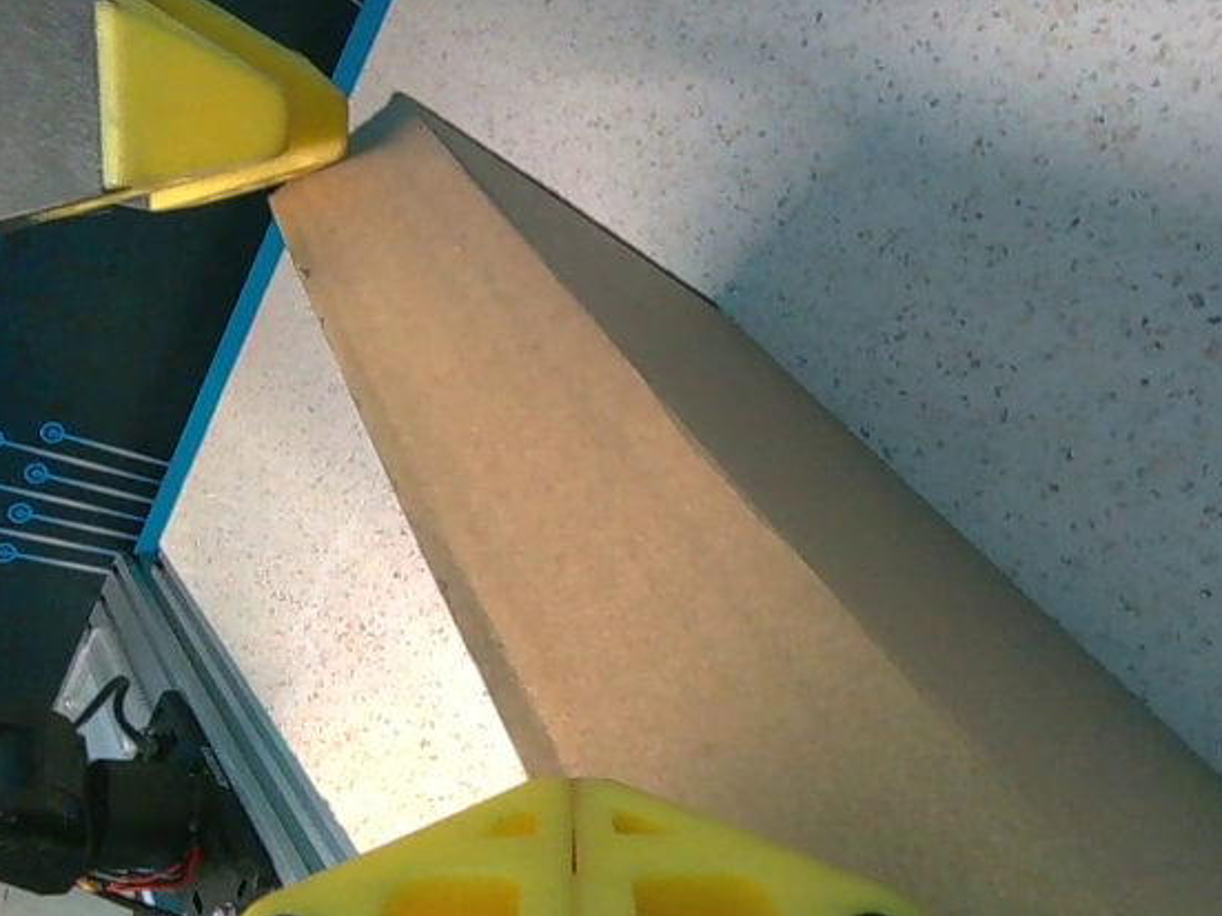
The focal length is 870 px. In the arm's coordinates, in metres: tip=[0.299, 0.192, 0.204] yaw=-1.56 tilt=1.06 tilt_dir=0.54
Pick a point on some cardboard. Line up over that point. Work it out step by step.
Cardboard: pixel (719, 615)
Spot straight below the gripper: (1070, 844)
Gap right in the picture ≈ 0.000 m
Gap up in the picture ≈ 0.029 m
Picture right, in the arm's axes = (cos(yaw), sin(yaw)) = (cos(-1.56), sin(-1.56)) = (0.011, -1.000)
Picture up, in the arm's axes = (-sin(yaw), cos(yaw)) = (1.000, 0.011)
Move = gap right * picture right + gap up * picture up = 0.000 * (0.011, -1.000) + 0.029 * (1.000, 0.011) = (0.029, 0.000) m
Target = tip + move = (0.299, 0.192) + (0.029, 0.000) = (0.328, 0.192) m
Distance to move = sqrt(0.029^2 + 0.000^2) = 0.029 m
Already lined up (within 0.02 m)? 0.029 >= 0.02, so no
